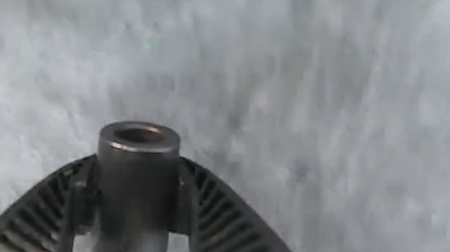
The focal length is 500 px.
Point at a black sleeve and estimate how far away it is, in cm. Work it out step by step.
Location: (134, 208)
Edges: (97, 204), (180, 206)
Size in pixels = √((180 − 97)² + (206 − 204)²) = 83 px
Real size ≈ 2.0 cm
Distance = focal length × real size ÷ size in pixels = 500 × 2.0 ÷ 83 = 12.0 cm
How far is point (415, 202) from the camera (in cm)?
14.4
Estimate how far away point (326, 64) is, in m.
0.141
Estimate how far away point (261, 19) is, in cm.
14.0
